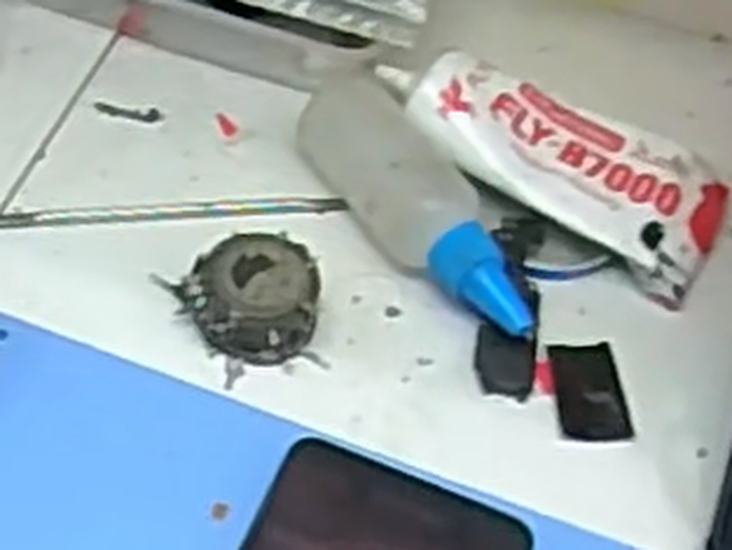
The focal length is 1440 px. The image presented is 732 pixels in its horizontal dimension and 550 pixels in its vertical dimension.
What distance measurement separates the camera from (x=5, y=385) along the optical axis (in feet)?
1.468

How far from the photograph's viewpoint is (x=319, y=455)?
0.429 meters

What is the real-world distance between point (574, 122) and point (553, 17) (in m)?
0.093

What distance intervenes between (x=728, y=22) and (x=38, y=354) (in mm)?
318

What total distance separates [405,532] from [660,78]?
0.251 m

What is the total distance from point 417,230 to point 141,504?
132 millimetres

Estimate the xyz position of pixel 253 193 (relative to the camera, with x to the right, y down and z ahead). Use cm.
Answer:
(-4.1, -2.9, 51.5)

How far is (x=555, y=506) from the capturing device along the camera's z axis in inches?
17.69

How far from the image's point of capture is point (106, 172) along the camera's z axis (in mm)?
517

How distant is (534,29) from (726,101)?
0.082m

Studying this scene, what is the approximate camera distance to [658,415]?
48.2cm

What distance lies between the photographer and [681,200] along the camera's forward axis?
1.717 feet

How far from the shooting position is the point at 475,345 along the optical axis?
19.17 inches

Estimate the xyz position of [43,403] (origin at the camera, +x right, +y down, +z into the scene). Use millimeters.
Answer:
(-102, 41, 447)

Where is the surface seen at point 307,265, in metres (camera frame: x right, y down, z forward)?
(-0.020, -0.003, 0.473)

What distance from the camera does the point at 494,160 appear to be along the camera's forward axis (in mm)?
516

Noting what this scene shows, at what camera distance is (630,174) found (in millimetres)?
525
